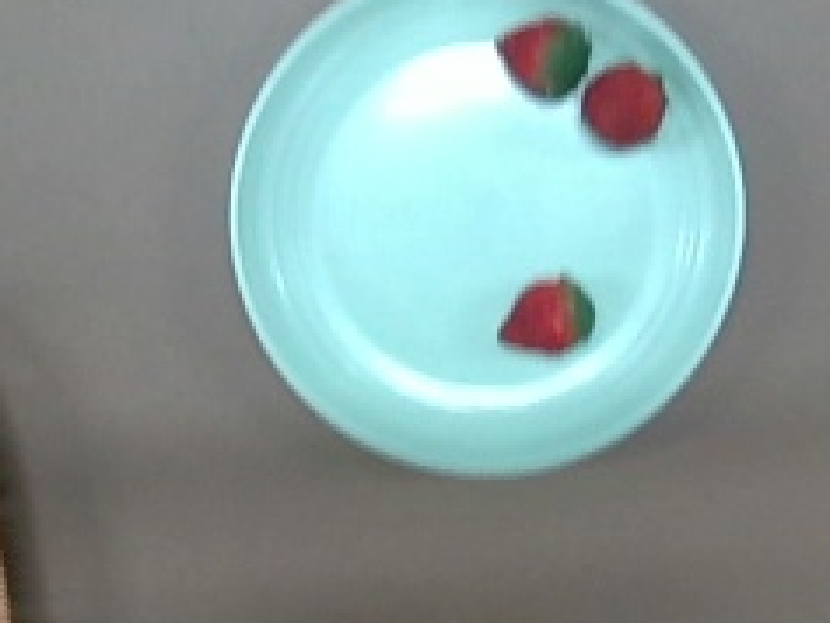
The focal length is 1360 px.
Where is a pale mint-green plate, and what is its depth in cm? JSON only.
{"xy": [407, 190], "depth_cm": 54.0}
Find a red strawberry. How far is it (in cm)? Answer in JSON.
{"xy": [548, 54], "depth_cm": 51.4}
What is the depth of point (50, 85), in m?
0.540
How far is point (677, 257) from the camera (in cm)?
53.9
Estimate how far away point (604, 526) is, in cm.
56.7
